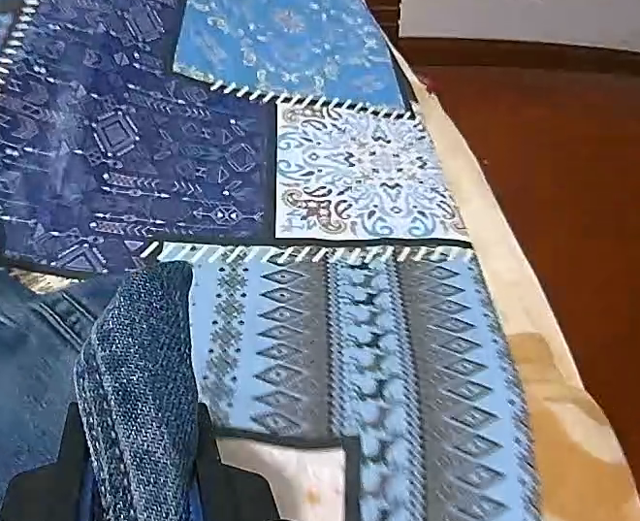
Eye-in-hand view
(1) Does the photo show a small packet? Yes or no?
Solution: No
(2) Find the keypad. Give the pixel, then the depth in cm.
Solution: Not found
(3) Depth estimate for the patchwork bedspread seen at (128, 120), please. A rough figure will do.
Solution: 39 cm
